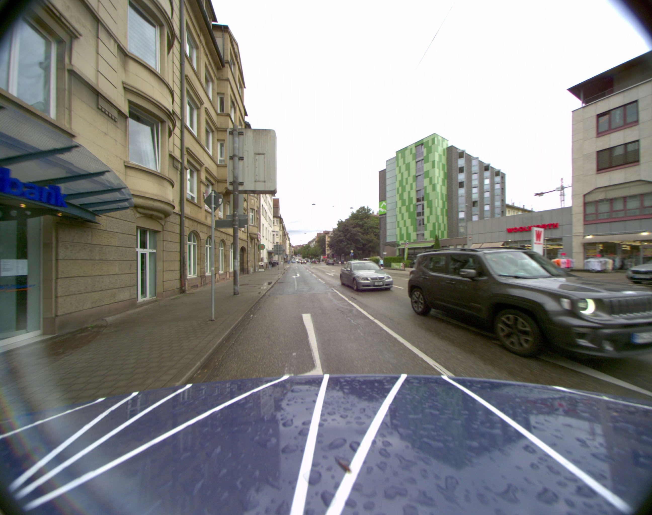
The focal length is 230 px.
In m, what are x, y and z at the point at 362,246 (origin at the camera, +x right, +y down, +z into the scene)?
(10.91, -4.38, 71.59)

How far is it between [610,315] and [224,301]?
32.0 ft

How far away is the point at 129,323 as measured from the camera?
602 cm

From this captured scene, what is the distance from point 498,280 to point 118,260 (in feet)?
31.7

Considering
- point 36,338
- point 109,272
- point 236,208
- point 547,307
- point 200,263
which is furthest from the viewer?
point 200,263

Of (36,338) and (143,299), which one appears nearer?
(36,338)

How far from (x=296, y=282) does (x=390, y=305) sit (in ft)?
34.2

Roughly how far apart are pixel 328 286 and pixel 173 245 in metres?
7.91

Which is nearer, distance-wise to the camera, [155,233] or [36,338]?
[36,338]

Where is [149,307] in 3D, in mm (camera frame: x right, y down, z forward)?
(-6025, 1604, 7765)

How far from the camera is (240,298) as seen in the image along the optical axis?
32.7 feet

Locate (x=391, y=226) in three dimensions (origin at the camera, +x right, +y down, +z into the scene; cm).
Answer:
(1303, -679, 4627)

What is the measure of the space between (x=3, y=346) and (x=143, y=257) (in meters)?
3.88

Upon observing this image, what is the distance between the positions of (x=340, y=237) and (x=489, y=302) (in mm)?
66300

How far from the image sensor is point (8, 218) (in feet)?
12.4

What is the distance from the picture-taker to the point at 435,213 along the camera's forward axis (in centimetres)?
3841

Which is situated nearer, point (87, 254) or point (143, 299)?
point (87, 254)

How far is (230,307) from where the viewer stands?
789 cm

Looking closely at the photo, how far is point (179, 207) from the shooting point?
971 centimetres

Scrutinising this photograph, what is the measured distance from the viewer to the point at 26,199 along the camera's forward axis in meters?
3.13

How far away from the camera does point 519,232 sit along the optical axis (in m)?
23.5

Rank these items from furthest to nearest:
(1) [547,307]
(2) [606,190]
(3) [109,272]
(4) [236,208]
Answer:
1. (2) [606,190]
2. (4) [236,208]
3. (3) [109,272]
4. (1) [547,307]

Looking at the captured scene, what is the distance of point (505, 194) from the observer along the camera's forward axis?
52826 millimetres
